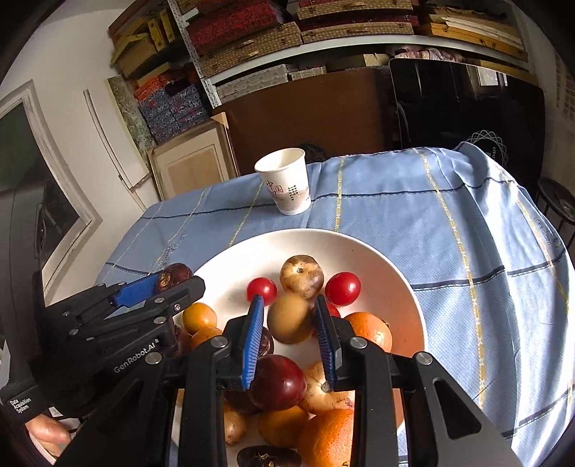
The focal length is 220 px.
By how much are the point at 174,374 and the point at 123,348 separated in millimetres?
32

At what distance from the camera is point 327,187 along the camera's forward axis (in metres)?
0.345

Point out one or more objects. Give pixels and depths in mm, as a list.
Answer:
- small tan-brown round fruit (289, 318): 108 mm

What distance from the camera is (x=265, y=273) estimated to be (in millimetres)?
251

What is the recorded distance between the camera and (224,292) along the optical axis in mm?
246

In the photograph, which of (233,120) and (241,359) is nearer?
(241,359)

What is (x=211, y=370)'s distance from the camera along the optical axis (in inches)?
2.40

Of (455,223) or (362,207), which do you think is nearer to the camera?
(455,223)

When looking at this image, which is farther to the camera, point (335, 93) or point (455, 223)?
point (335, 93)

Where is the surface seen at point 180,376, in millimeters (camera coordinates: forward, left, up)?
(61, 39, -47)

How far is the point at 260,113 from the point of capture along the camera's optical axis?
0.983 meters

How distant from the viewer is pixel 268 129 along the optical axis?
1029 mm

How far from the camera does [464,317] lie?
5.94 inches

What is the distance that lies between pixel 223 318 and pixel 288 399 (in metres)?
0.140

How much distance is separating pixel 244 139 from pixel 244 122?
0.308 ft

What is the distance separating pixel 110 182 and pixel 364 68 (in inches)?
60.59

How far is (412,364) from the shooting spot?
0.064 m

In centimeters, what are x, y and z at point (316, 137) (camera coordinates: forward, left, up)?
(101.1, -13.6, 53.6)
